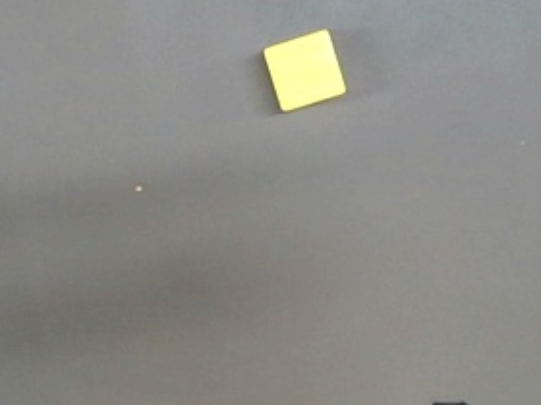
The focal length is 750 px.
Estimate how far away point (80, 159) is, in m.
0.609
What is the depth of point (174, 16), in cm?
59.1
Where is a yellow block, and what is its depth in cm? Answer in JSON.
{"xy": [306, 72], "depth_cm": 55.9}
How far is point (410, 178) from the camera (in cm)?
60.1
